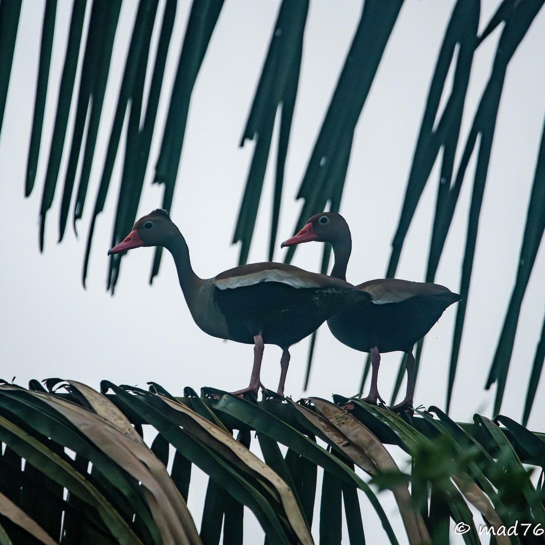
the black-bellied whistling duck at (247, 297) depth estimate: 4.9 ft
